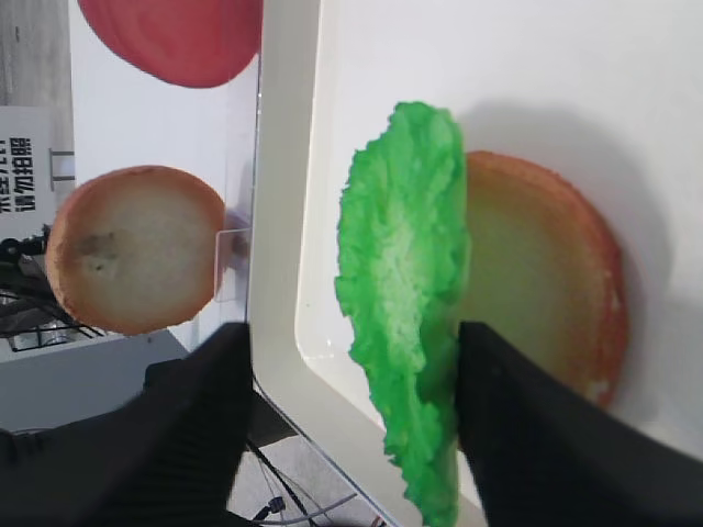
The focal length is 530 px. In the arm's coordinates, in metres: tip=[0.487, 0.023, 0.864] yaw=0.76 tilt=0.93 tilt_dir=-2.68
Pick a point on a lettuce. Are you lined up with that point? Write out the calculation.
Lettuce: at (403, 235)
Spot straight below the gripper: (390, 346)
Error right in the image ≈ 0.001 m
Error up in the image ≈ 0.027 m
Image right, in the arm's axes = (cos(yaw), sin(yaw)) = (cos(0.76), sin(0.76)) = (0.725, 0.689)
Image up, in the arm's axes = (-sin(yaw), cos(yaw)) = (-0.689, 0.725)
Move = error right × image right + error up × image up = 0.001 × (0.725, 0.689) + 0.027 × (-0.689, 0.725) = (-0.018, 0.020) m
New position = tip + move = (0.487, 0.023) + (-0.018, 0.020) = (0.469, 0.043) m
Length of the move = √((-0.018)² + 0.020²) = 0.027 m
Lined up (within 0.02 m)? 0.027 ≥ 0.02, so no
